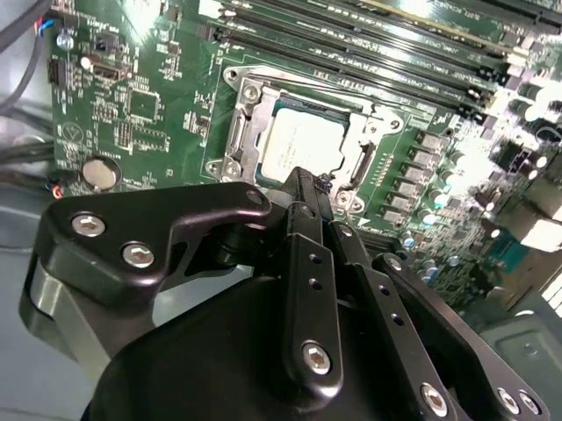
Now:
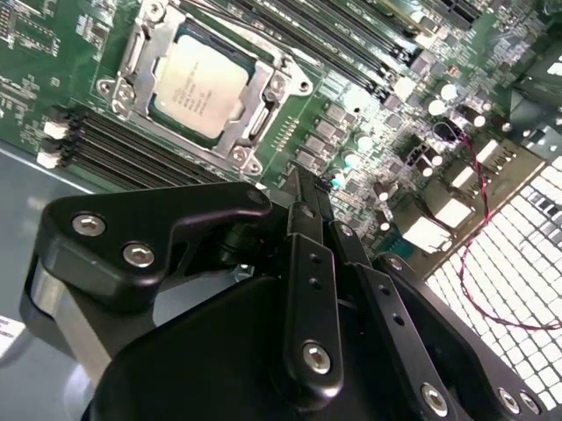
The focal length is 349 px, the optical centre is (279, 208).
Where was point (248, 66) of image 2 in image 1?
[342, 120]
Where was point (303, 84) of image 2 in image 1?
[393, 122]
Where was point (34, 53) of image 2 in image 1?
[150, 154]
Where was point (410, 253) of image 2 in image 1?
[525, 255]
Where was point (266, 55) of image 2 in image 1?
[356, 106]
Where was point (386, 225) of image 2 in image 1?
[497, 232]
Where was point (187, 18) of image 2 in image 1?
[281, 93]
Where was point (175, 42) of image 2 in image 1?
[273, 116]
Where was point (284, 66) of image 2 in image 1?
[374, 111]
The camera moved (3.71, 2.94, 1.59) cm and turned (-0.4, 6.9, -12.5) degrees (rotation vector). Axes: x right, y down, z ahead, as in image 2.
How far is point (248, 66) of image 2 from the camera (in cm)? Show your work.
Same point in image 1: (342, 120)
Lens distortion: small
Without the rotation = (342, 120) rotated by (0.4, -6.9, 12.5) degrees = (317, 130)
Parallax in x = 317 − 248 = 69 px
Pixels from centre = 317 − 279 = 38 px
Depth = (focal length × move right − pixels from centre × move ahead) ÷ parallax = (349 × 3.71 − 38 × 1.59) ÷ 69 = (1294.79 − 60.42) ÷ 69 = 1234.37 ÷ 69 = 17.9 cm
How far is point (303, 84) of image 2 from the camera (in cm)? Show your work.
Same point in image 1: (393, 122)
Lens distortion: small
Without the rotation = (393, 122) rotated by (0.4, -6.9, 12.5) degrees = (364, 144)
Parallax in x = 364 − 303 = 61 px
Pixels from centre = 364 − 279 = 85 px
Depth = (focal length × move right − pixels from centre × move ahead) ÷ parallax = (349 × 3.71 − 85 × 1.59) ÷ 61 = (1294.79 − 135.15) ÷ 61 = 1159.64 ÷ 61 = 19.0 cm
